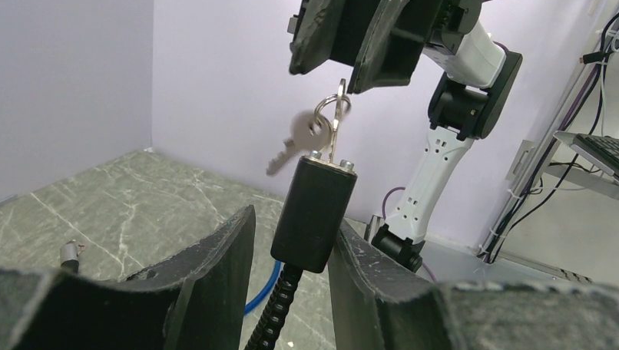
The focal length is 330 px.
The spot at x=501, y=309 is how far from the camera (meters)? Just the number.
0.032

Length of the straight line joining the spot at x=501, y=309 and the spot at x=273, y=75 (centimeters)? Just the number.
86.6

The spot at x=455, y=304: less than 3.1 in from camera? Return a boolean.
True

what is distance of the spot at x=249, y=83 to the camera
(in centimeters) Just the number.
87.2

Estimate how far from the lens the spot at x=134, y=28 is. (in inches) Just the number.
32.5

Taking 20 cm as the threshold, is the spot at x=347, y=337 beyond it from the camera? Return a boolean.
False

